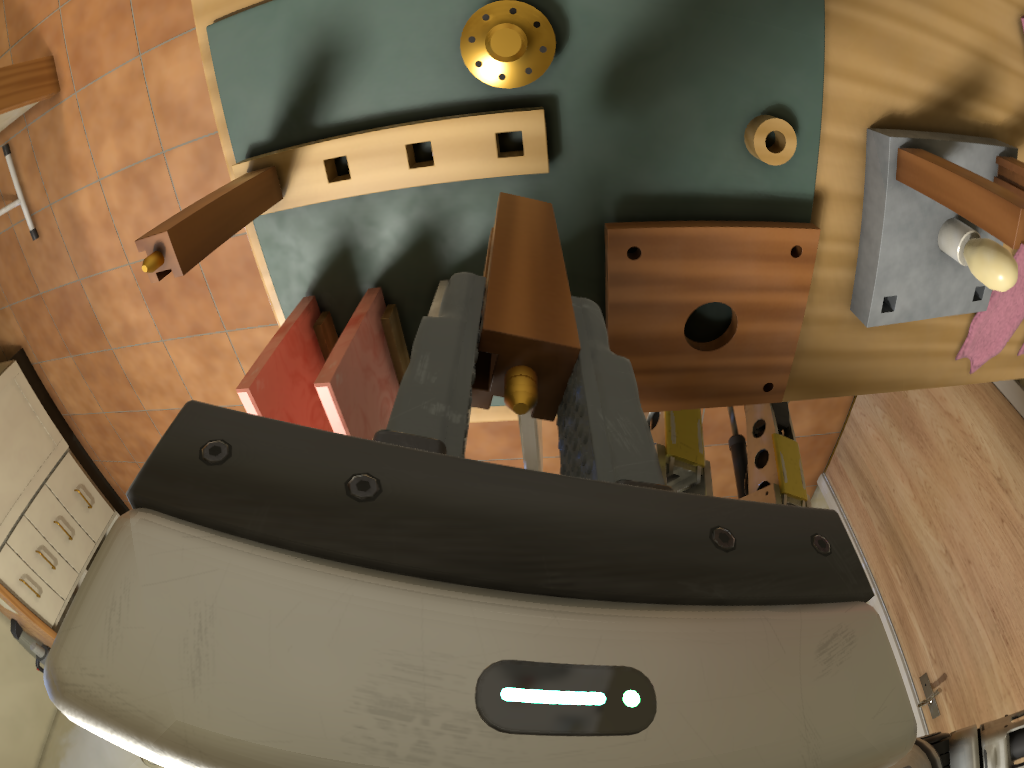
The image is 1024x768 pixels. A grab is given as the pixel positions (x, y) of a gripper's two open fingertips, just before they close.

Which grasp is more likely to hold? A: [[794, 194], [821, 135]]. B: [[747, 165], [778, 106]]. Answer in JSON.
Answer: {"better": "B", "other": "misses"}

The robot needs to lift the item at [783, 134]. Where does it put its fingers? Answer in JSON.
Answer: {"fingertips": [[753, 173], [779, 102]]}

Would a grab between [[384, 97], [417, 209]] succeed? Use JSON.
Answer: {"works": true}

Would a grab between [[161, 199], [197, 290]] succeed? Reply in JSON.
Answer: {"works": false, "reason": "off_balance"}

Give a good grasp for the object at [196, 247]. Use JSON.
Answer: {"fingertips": [[375, 111], [392, 201]]}

